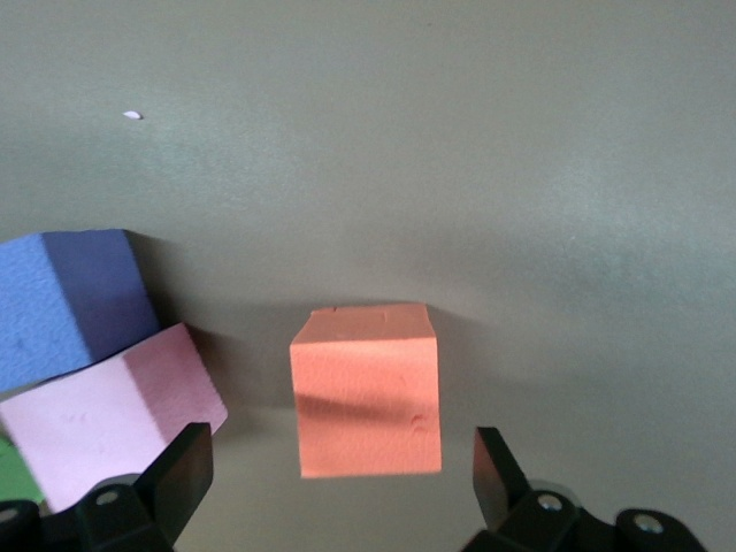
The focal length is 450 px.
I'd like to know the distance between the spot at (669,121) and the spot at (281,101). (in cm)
approx 19.3 centimetres
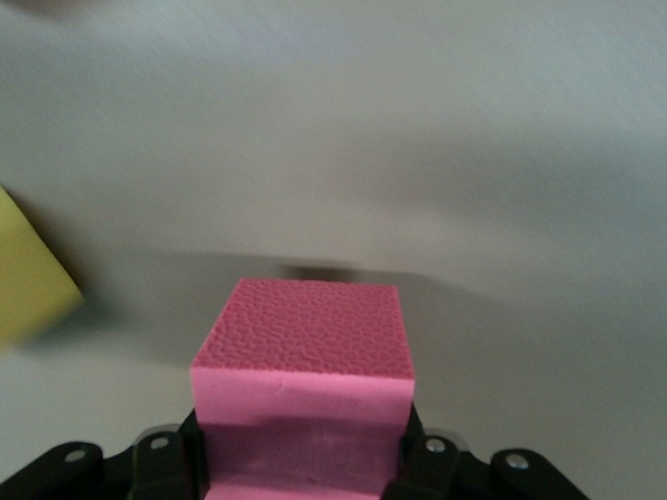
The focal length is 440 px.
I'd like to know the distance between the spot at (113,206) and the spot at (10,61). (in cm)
approx 6.7 centimetres
